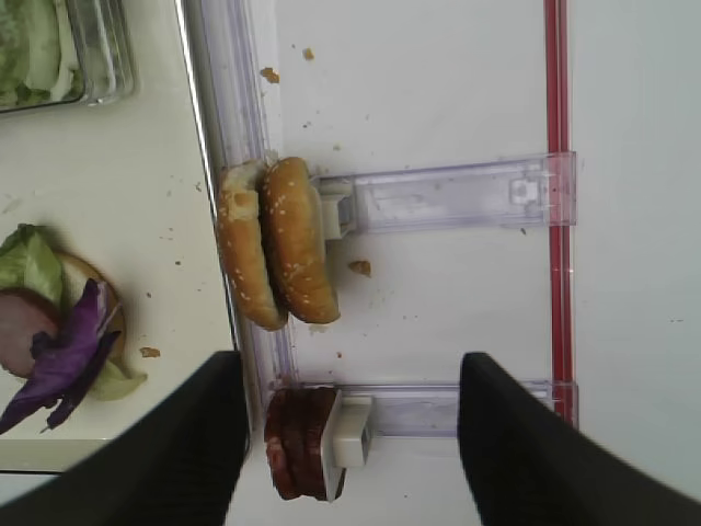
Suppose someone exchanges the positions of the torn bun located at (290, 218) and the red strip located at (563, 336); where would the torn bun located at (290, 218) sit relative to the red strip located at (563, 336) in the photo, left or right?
right
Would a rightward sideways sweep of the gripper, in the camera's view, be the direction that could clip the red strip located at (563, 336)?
yes
